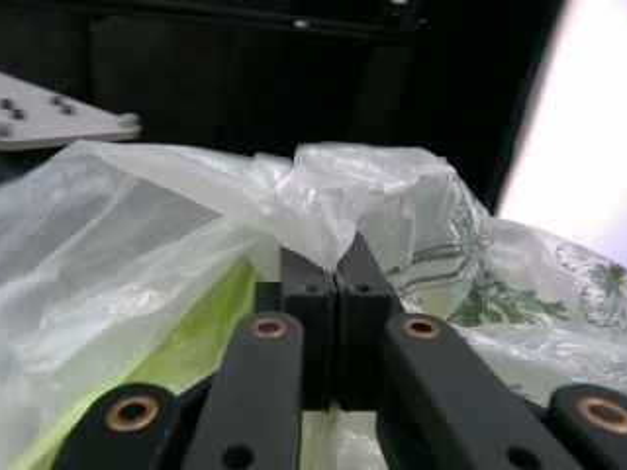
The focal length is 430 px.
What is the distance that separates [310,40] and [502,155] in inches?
30.05

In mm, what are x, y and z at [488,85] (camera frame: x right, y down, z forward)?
(573, -494, 1443)

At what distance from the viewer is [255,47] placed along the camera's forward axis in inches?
47.53

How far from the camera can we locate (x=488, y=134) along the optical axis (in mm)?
1497

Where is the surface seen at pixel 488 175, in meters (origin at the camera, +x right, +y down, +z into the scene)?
(0.610, -0.210, 1.539)

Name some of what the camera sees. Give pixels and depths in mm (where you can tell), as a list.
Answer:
- pale wall [612,126]: 1559 mm
- crumpled plastic bag [161,226]

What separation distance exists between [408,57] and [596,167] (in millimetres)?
797

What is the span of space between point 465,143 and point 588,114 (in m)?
0.47

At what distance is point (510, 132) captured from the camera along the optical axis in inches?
57.60

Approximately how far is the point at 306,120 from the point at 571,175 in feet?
3.45

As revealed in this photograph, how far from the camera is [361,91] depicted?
1.49m

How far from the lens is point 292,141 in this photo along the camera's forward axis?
56.82 inches

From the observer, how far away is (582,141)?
1644mm

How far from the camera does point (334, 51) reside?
135.9 centimetres

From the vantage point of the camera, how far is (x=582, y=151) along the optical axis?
5.414ft
